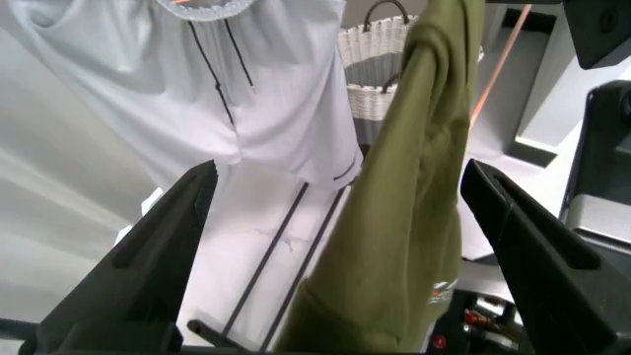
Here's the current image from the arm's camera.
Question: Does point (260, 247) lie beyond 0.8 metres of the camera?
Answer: yes

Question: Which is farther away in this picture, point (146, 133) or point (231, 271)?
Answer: point (231, 271)

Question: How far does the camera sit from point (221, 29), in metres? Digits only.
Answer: 0.454

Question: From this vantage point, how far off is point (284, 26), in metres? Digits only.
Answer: 0.468

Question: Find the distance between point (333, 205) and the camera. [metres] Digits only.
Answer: 1.249

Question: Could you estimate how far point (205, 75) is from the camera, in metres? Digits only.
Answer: 0.523

